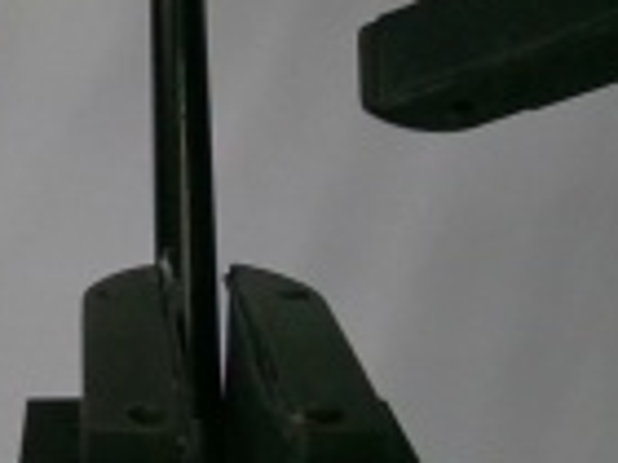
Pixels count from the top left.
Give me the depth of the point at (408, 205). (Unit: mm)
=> Around 227 mm.
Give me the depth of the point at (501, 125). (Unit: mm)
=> Around 235 mm.
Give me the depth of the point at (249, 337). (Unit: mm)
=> Around 89 mm.
